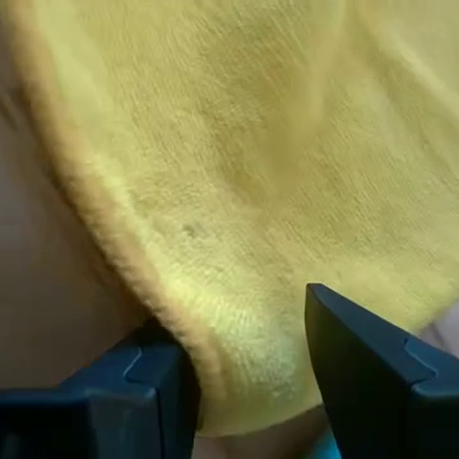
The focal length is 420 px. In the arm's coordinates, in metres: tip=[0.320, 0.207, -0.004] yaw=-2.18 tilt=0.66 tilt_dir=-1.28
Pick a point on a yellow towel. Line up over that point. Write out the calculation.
Yellow towel: at (300, 140)
Where the gripper would land: (254, 301)
Gap right in the picture: about 0.019 m
Gap up in the picture: about 0.048 m
Picture right, in the arm's axes = (cos(yaw), sin(yaw)) = (cos(-2.18), sin(-2.18)) = (-0.572, -0.820)
Picture up, in the arm's axes = (-sin(yaw), cos(yaw)) = (0.820, -0.572)
Move = gap right * picture right + gap up * picture up = 0.019 * (-0.572, -0.820) + 0.048 * (0.820, -0.572) = (0.028, -0.043) m
New position = tip + move = (0.320, 0.207) + (0.028, -0.043) = (0.348, 0.164) m
Distance to move = sqrt(0.028^2 + (-0.043)^2) = 0.051 m
Lined up before the move (within 0.02 m)? 0.051 >= 0.02, so no
